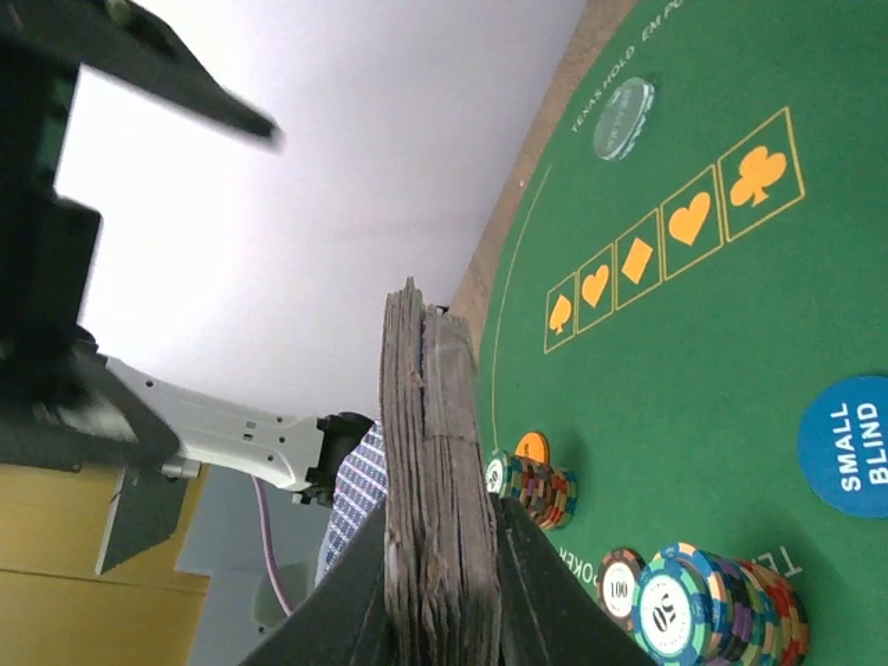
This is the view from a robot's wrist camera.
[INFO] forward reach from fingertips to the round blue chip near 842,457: 3.3 inches
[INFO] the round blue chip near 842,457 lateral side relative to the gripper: Right
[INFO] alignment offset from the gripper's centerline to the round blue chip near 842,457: Right by 5.5 inches and down by 1.9 inches
